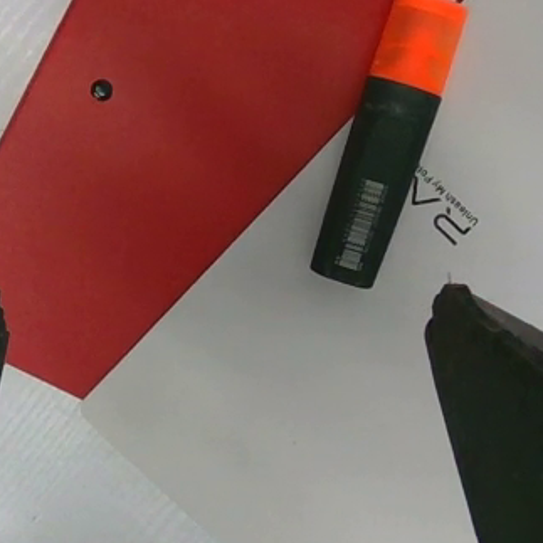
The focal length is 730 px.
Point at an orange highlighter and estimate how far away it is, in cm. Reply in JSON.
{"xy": [421, 36], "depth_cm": 25.1}
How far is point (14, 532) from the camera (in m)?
0.301
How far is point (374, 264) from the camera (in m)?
0.261
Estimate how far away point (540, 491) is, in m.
0.098
